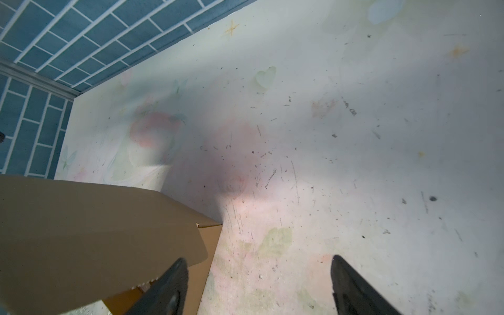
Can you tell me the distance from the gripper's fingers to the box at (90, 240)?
The box is 4.5 inches away.
